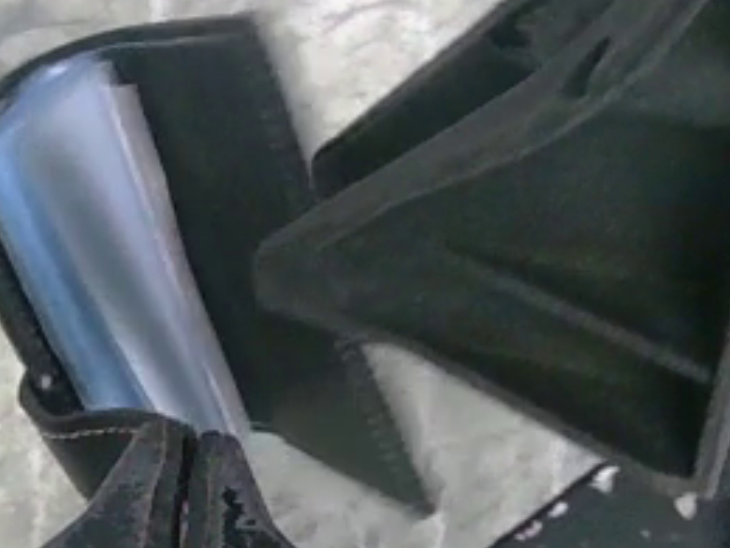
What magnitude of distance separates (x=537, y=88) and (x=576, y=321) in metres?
0.038

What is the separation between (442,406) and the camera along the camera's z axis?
0.317 m

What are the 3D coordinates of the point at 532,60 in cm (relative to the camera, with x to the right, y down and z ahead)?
(2.5, -3.3, 17.5)

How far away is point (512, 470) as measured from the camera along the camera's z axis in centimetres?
33.7

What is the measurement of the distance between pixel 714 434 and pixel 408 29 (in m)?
0.159

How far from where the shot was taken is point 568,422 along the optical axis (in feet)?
0.559

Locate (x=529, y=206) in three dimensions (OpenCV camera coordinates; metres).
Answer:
(0.023, -0.009, 0.158)

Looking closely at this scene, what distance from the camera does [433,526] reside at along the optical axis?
32.3 cm

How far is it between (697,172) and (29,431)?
0.549 feet

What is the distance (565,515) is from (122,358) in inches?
7.91

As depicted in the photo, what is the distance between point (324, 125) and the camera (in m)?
0.278

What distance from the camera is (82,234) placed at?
18.8cm

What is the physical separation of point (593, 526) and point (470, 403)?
7.2cm

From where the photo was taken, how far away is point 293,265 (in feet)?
0.601

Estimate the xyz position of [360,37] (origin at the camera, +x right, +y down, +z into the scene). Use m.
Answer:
(-0.002, -0.059, 0.281)

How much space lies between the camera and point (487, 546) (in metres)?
0.337

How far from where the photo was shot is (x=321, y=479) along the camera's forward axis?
0.298m
